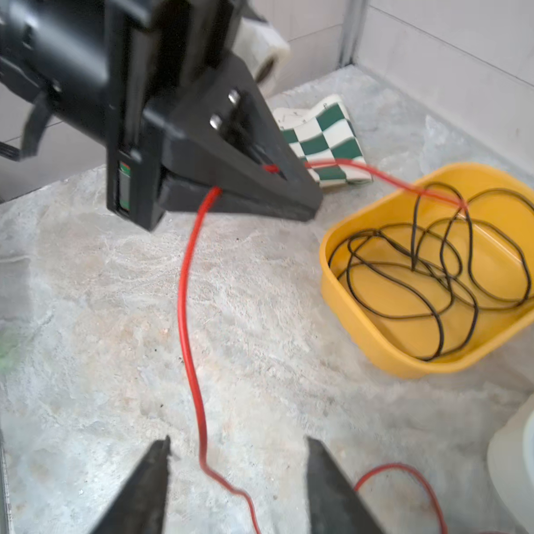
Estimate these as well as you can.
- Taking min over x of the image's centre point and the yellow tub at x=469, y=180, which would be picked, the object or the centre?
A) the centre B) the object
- A)
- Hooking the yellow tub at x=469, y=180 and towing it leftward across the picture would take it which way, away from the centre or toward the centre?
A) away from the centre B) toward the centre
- B)
